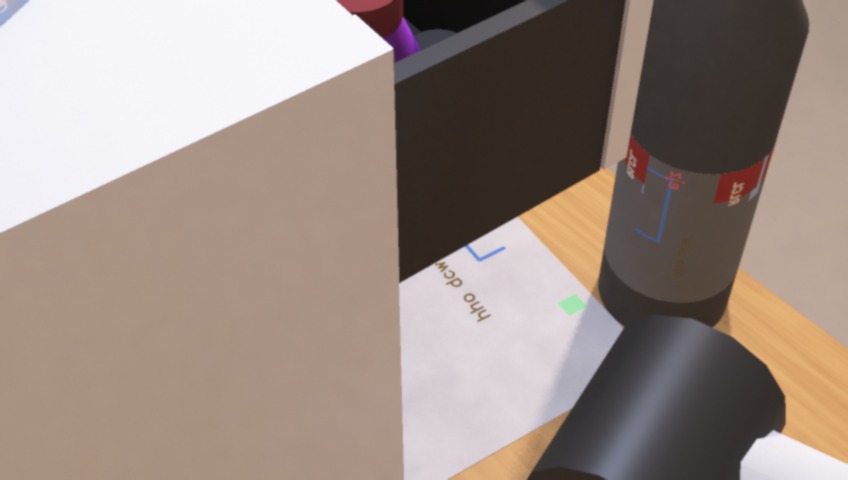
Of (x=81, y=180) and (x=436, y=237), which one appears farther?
(x=436, y=237)

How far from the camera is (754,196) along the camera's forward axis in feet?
2.340

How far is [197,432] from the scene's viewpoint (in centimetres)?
37.3

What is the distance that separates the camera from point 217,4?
0.332m

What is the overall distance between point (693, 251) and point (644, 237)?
0.030 metres

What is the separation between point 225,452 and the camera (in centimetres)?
39.0

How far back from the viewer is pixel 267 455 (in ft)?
1.334

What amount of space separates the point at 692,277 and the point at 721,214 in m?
0.056

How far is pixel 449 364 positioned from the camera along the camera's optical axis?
78.3 cm

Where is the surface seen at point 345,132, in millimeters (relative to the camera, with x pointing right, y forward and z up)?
(-21, 328, 29)

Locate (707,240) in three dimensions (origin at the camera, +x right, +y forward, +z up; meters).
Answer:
(0.169, 0.722, 0.000)

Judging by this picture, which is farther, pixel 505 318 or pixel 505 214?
pixel 505 318

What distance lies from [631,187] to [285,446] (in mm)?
369

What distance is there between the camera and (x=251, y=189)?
31.9 centimetres

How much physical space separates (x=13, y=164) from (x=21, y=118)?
0.016m

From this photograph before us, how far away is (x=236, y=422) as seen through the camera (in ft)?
1.256

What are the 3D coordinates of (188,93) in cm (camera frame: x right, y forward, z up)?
(-6.0, 30.7, 3.7)

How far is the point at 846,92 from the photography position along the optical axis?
6.636ft

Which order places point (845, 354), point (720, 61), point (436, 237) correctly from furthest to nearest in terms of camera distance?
1. point (845, 354)
2. point (720, 61)
3. point (436, 237)

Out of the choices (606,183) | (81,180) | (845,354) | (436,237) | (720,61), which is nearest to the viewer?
(81,180)

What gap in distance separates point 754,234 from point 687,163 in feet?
3.891

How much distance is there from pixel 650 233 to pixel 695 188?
5.1 centimetres

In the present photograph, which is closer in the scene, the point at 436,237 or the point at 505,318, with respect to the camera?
the point at 436,237
